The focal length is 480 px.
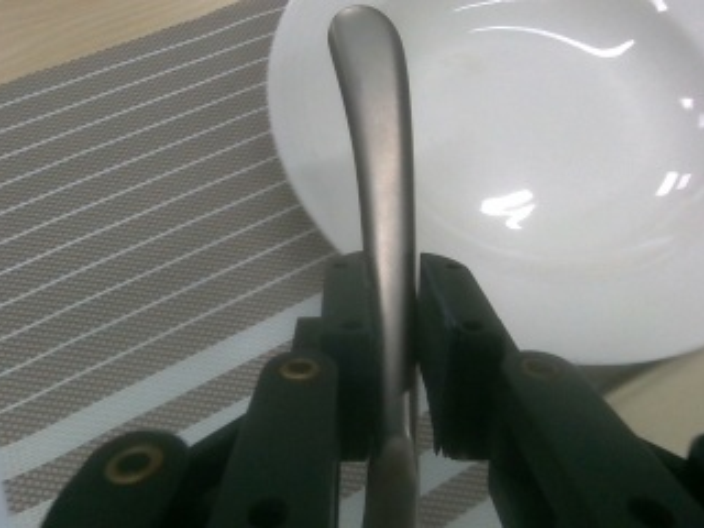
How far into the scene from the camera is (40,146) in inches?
7.74

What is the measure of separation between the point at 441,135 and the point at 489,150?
0.071ft

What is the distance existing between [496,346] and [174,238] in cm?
14.7

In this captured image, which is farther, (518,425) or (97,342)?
(97,342)

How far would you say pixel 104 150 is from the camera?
7.78 inches

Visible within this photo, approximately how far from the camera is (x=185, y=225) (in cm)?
18.9

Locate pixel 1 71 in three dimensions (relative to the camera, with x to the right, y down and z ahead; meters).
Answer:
(-0.155, -0.085, 0.208)

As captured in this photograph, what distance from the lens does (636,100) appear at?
20.8 centimetres

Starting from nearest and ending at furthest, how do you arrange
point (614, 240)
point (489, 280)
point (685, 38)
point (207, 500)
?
1. point (207, 500)
2. point (489, 280)
3. point (614, 240)
4. point (685, 38)

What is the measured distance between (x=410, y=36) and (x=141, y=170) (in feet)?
0.421

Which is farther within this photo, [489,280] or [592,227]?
[592,227]

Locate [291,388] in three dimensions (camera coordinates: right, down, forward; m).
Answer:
(-0.008, 0.017, 0.065)

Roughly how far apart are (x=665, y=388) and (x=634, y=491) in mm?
152

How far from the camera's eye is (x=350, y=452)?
0.256ft

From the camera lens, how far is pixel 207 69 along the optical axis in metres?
0.214

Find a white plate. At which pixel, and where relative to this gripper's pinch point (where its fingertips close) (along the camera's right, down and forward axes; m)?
(584, 166), offset (0.089, -0.049, 0.087)

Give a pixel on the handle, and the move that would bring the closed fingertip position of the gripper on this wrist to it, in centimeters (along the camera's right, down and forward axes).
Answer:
[372, 141], offset (-0.4, -3.3, -1.3)

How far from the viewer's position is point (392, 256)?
0.095 m

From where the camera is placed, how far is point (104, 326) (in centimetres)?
17.3
